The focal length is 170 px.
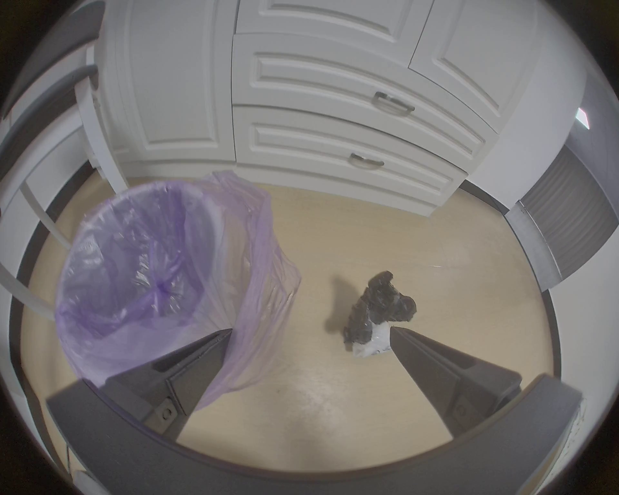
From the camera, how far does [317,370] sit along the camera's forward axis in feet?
0.955

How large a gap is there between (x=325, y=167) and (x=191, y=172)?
0.481m

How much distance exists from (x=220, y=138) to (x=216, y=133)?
0.018 meters

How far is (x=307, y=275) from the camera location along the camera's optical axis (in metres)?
0.402

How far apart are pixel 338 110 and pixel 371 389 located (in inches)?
25.56

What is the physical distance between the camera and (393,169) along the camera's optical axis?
0.472 m

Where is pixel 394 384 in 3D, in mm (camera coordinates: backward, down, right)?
(-288, 310, 195)

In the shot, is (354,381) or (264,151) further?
(264,151)

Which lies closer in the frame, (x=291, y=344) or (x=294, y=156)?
(x=291, y=344)

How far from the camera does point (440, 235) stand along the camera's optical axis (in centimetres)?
60.6

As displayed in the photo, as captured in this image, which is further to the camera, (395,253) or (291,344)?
(395,253)

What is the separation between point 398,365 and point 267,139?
0.675 meters

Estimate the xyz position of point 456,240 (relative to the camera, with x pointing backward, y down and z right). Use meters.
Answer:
(-0.621, -0.036, 0.691)

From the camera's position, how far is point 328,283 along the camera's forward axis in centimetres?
40.0

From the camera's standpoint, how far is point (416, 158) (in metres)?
0.425

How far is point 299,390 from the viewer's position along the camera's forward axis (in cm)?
26.2

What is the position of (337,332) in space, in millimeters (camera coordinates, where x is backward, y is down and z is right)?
(-340, 186, 62)

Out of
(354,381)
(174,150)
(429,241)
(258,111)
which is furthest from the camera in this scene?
(429,241)

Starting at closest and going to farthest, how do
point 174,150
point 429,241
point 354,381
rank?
point 354,381, point 174,150, point 429,241

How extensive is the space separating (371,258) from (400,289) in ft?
0.399

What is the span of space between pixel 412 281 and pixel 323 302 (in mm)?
283

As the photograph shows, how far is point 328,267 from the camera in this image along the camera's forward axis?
1.395ft

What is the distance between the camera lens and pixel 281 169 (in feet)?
1.662
